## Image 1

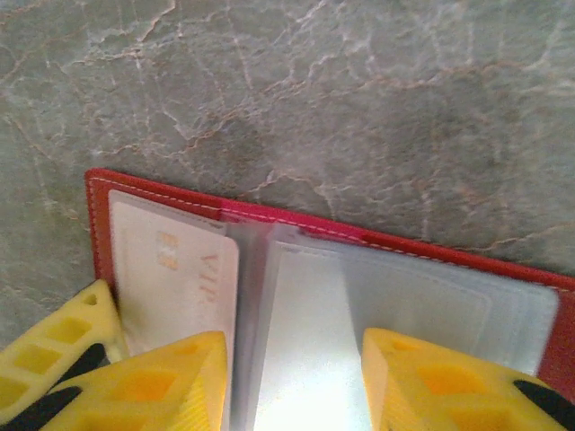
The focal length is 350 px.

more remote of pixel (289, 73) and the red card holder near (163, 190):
The red card holder near (163, 190)
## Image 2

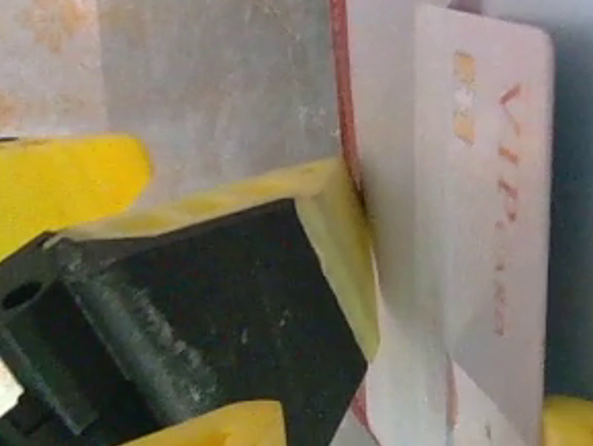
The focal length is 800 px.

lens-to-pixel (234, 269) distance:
0.126 m
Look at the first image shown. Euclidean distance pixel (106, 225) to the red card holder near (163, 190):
0.030 m
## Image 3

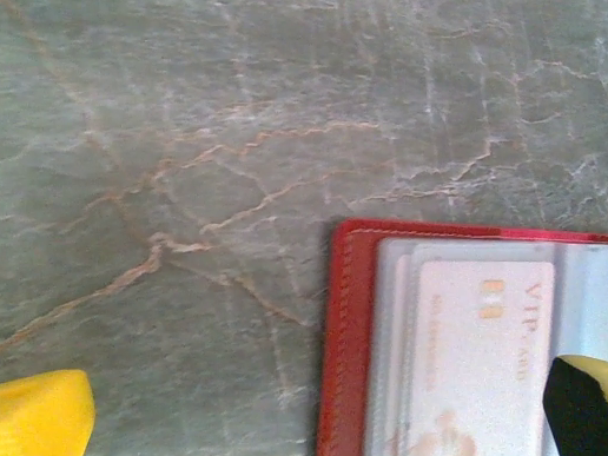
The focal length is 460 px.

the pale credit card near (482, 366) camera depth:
0.144 m
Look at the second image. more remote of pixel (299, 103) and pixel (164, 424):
Pixel (299, 103)
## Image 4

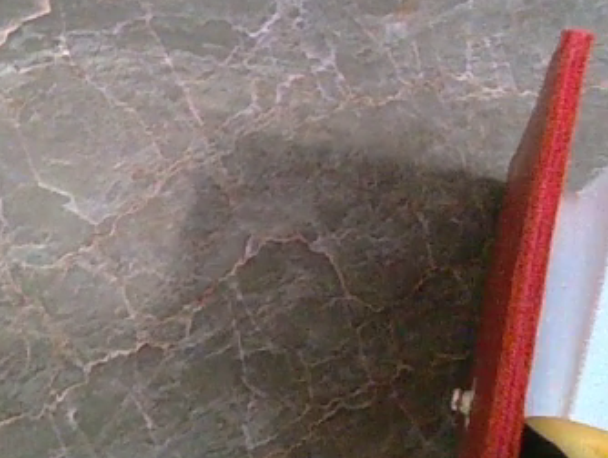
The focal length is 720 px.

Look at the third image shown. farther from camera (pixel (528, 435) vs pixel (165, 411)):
Pixel (528, 435)
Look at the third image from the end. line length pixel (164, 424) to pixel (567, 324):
0.062 m
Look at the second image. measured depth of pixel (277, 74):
0.224 m
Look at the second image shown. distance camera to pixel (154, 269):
0.118 m
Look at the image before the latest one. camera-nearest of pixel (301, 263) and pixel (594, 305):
Pixel (301, 263)
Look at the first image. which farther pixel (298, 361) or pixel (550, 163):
Pixel (298, 361)
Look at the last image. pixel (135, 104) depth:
0.126 m
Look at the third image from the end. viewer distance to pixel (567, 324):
0.100 m
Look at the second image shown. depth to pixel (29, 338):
0.114 m
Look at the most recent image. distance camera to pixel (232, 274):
0.136 m
